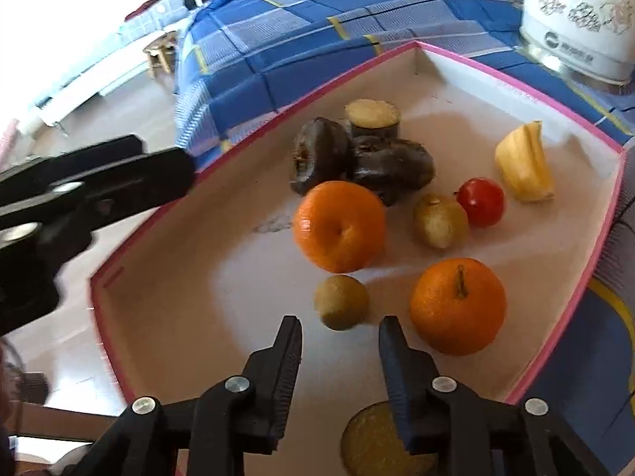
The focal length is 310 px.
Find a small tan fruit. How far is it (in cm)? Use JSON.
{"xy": [341, 298], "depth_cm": 12.7}
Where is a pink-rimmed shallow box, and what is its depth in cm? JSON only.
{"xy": [197, 291], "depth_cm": 16.2}
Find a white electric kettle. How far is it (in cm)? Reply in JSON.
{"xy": [560, 28], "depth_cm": 19.8}
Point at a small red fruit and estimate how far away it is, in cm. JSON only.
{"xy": [480, 196], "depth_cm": 14.3}
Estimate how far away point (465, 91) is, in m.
0.217
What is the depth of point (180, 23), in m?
1.433
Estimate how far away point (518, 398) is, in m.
0.090
